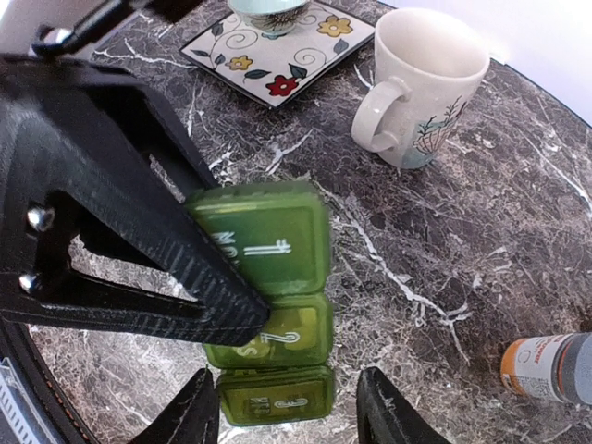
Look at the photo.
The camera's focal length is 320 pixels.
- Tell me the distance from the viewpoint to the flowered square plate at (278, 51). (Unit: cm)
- About 38.1 centimeters.
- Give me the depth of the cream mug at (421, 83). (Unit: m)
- About 0.190 meters.
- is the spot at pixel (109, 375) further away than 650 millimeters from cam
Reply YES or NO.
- NO.
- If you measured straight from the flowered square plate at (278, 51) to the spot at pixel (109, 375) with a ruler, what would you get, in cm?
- About 43.7 centimeters.
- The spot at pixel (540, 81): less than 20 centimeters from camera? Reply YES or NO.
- NO.
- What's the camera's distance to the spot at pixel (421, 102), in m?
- About 0.207 meters.
